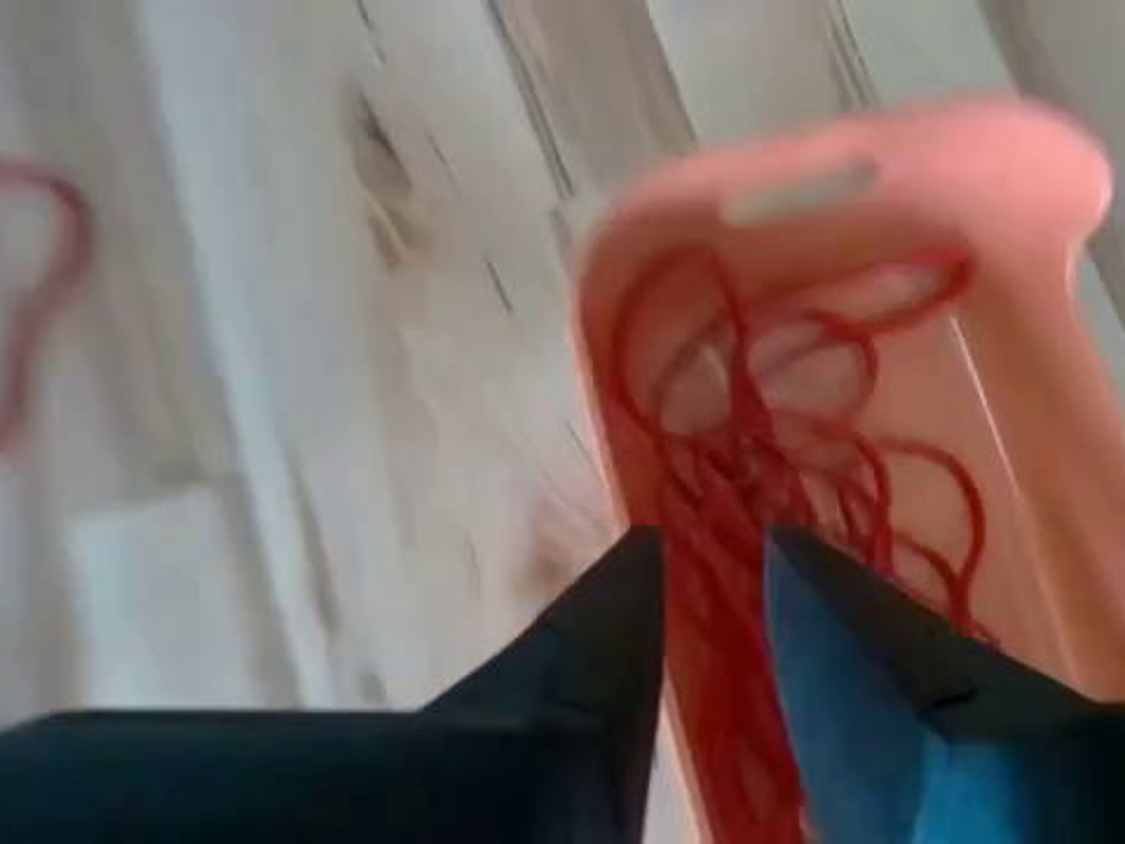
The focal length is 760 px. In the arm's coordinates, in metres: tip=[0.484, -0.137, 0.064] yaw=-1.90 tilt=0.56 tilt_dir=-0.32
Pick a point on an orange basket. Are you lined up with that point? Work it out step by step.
Orange basket: pixel (973, 179)
Where the gripper would land: (700, 572)
Gap right in the picture ≈ 0.054 m
Gap up in the picture ≈ 0.077 m
Picture right, in the arm's axes = (cos(yaw), sin(yaw)) = (cos(-1.90), sin(-1.90)) = (-0.323, -0.946)
Picture up, in the arm's axes = (-sin(yaw), cos(yaw)) = (0.946, -0.323)
Move = gap right · picture right + gap up · picture up = 0.054 · (-0.323, -0.946) + 0.077 · (0.946, -0.323) = (0.055, -0.076) m
Goal = tip + move = (0.484, -0.137) + (0.055, -0.076) = (0.539, -0.213) m
Distance to move = √(0.055² + (-0.076)²) = 0.094 m
Lined up (within 0.02 m)? 0.094 ≥ 0.02, so no
